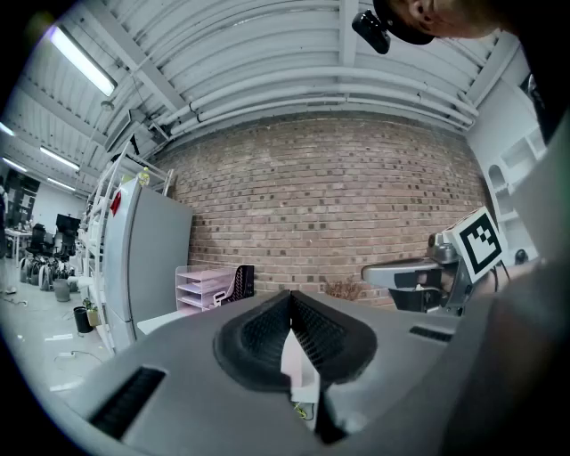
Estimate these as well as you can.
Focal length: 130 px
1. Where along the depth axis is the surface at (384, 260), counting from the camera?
77.6 centimetres
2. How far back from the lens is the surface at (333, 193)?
92.5 centimetres
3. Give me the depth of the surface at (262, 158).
108.7 centimetres
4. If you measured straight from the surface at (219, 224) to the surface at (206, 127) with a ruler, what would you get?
141.8 centimetres
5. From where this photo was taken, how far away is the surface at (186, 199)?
115.7 centimetres
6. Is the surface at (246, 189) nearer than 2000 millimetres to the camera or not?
Yep
